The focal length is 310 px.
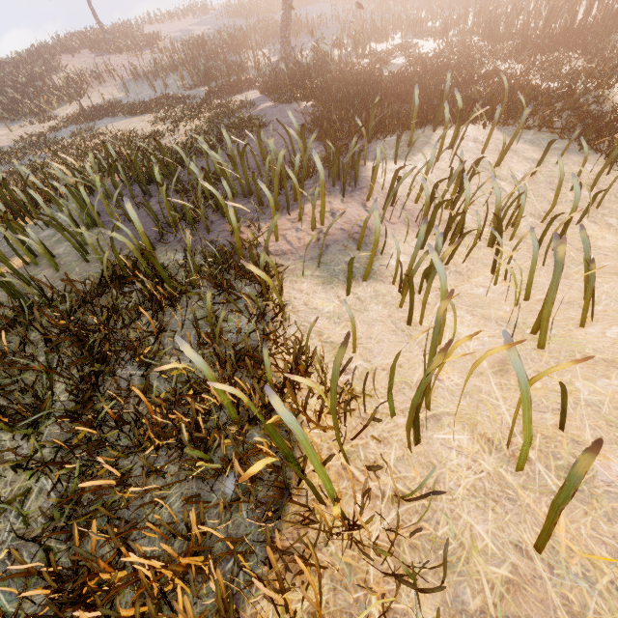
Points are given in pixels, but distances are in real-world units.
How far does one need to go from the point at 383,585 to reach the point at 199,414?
71.7 inches

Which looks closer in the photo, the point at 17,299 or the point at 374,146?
the point at 17,299

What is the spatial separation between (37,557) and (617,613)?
3.73m

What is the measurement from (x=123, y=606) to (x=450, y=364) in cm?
315

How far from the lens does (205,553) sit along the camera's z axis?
2.13m

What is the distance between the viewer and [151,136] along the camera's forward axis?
1162 cm

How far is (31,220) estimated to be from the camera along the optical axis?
22.2ft

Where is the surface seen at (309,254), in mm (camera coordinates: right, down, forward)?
(7, -797, 4512)

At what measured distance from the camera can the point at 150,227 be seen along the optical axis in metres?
5.69

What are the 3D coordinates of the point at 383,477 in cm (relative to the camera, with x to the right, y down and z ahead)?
(51, 116, 212)

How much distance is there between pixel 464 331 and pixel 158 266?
11.8ft

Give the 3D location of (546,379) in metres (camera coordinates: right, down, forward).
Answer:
(2.00, 0.59, 2.61)

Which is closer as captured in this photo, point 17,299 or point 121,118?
point 17,299

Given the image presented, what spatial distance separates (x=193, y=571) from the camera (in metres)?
1.92

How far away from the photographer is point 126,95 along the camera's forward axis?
19.2 meters

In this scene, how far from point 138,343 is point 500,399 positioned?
3.44 metres

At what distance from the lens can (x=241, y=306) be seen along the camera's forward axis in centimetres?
393

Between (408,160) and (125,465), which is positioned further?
(408,160)

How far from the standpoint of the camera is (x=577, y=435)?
210 cm

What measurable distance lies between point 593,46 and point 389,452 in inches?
599

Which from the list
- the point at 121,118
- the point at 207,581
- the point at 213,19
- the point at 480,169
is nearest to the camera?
the point at 207,581

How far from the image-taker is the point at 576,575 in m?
1.53

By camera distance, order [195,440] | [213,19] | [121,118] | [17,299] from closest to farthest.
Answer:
[195,440] < [17,299] < [121,118] < [213,19]
